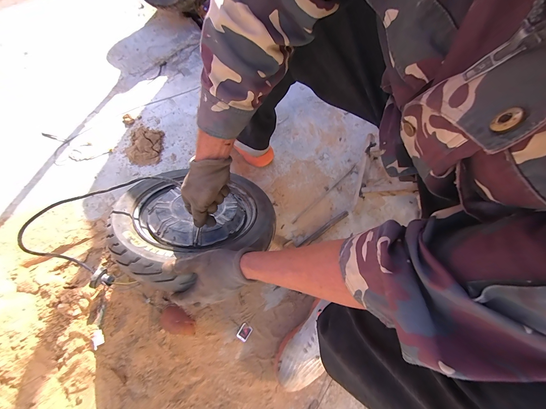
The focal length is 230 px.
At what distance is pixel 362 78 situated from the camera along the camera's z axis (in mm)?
392

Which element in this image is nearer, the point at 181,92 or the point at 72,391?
the point at 72,391

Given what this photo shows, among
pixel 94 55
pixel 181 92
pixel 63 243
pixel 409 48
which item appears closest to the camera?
pixel 409 48

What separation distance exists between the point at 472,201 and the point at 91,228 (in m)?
0.828

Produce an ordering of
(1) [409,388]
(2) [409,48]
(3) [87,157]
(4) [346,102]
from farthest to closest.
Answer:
1. (3) [87,157]
2. (4) [346,102]
3. (1) [409,388]
4. (2) [409,48]

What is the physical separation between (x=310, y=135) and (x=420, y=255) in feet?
2.146

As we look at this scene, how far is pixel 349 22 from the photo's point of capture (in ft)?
1.102

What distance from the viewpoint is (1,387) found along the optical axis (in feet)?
1.648

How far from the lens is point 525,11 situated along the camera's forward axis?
0.128m

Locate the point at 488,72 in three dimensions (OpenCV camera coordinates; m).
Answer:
(0.125, -0.077, 0.136)

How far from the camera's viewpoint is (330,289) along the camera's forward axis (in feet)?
0.968

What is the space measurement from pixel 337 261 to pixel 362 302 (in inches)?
2.12

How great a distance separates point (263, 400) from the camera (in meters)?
0.548

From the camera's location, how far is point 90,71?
43.18 inches

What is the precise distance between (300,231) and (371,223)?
0.218 meters

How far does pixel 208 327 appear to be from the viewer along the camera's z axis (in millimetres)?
589

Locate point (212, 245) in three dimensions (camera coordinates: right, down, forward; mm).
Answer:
(-124, 84, 481)

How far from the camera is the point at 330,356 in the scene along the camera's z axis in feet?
1.454

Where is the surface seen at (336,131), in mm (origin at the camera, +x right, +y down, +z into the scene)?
(226, -258, 829)

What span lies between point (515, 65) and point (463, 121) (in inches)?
1.27

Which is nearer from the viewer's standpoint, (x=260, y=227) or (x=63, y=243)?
(x=260, y=227)

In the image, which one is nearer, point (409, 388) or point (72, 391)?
point (409, 388)

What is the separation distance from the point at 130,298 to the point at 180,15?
125.7cm
